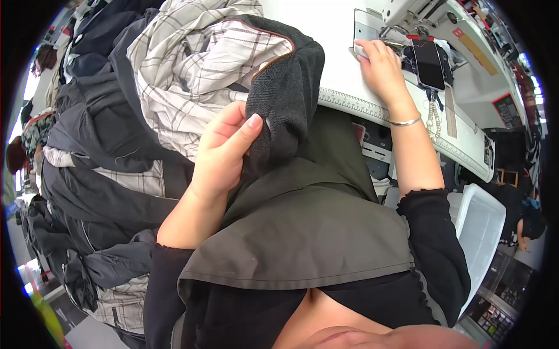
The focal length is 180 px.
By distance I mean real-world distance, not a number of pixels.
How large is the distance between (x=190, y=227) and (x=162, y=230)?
3.29 inches

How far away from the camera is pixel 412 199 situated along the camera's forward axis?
10.13 inches

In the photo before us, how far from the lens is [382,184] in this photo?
0.970 meters

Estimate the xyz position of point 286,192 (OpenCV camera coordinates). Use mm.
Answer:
(15, 26, 338)

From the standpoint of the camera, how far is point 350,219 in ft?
0.657

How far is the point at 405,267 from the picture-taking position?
14.3cm

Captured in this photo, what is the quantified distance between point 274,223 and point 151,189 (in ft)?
0.981

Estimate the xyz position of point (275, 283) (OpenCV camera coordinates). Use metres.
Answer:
(-0.003, 0.107, 0.161)

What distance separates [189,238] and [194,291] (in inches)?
3.73

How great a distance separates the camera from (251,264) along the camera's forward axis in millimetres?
171

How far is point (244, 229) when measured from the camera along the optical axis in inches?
7.93

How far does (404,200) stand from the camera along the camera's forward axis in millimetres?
267

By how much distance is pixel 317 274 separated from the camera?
0.170 m

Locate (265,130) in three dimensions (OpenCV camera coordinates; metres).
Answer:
(-0.013, -0.050, 0.181)

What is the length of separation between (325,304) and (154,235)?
0.325 m

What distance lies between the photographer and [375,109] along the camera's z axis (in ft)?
0.963
